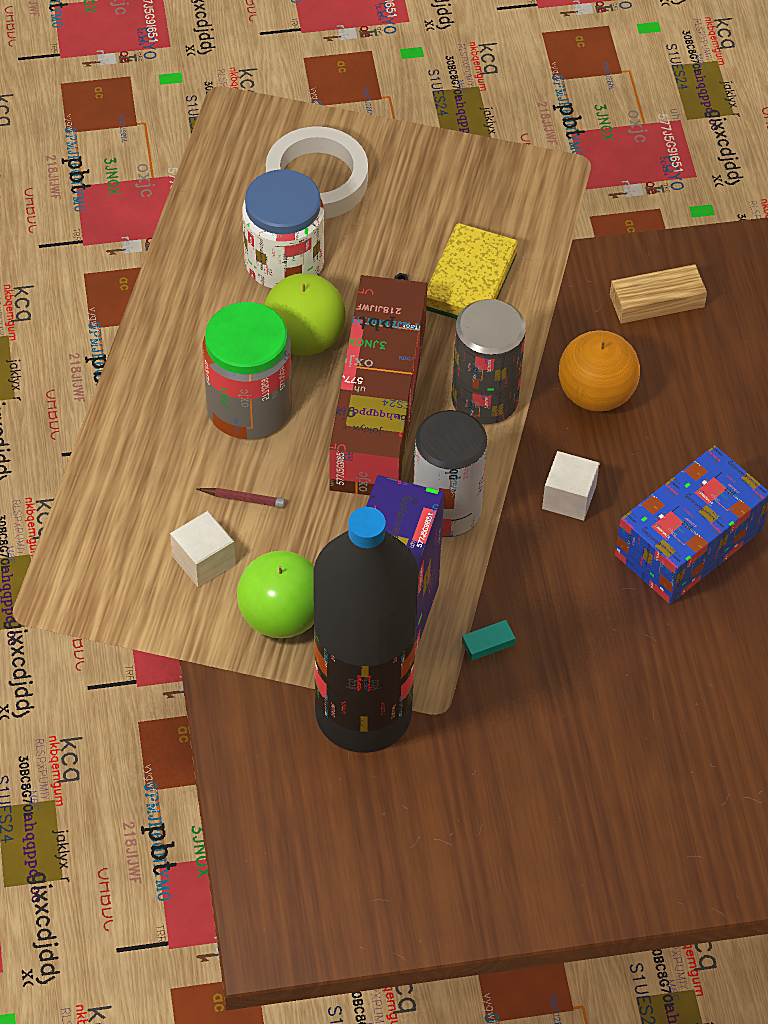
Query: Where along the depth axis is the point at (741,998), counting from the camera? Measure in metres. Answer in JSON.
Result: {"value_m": 2.98}
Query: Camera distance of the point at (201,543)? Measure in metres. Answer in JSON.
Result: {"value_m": 2.43}
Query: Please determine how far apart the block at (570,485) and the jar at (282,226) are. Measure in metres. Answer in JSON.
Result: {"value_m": 0.39}
